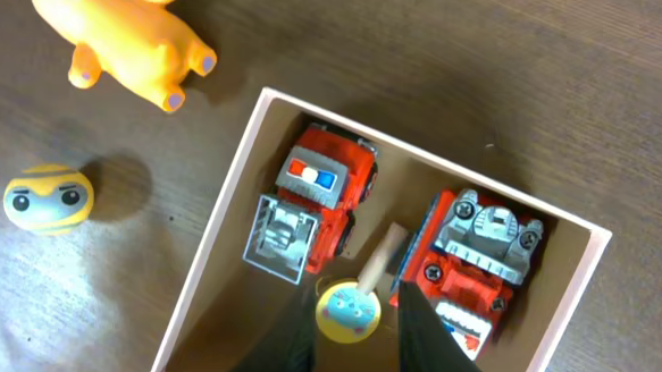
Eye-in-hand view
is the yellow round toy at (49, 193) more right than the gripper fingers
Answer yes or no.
no

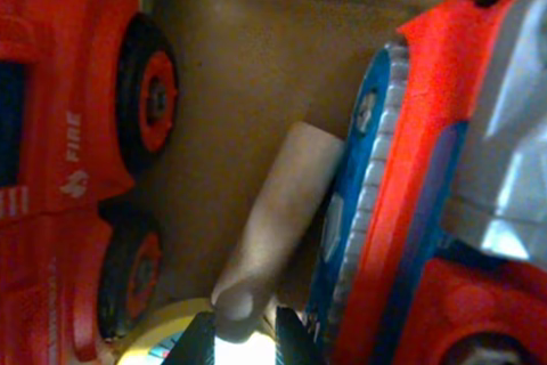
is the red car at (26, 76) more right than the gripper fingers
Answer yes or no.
no

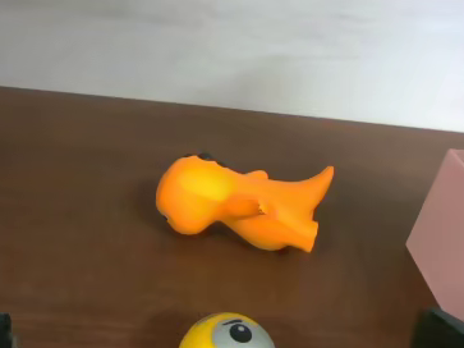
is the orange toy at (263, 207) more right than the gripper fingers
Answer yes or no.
yes

